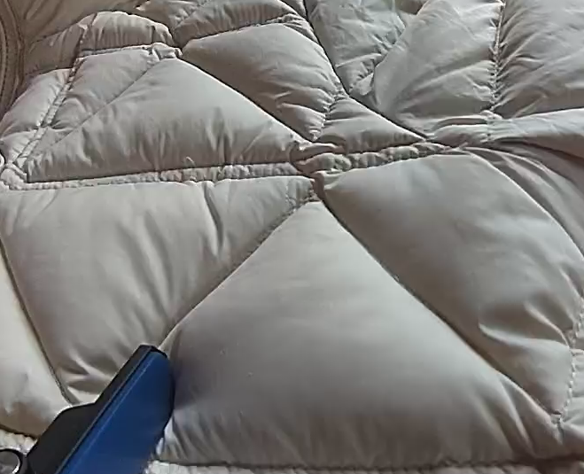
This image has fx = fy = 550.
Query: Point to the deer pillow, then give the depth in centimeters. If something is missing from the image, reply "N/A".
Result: N/A
Query: Please tell me the depth of point (392,381) as seen from the camera. Answer in centimeters. Digits only.
Result: 9.8
Query: How far does point (366,27) lie from the point of view of this shot in centimeters? Digits only.
Result: 18.8
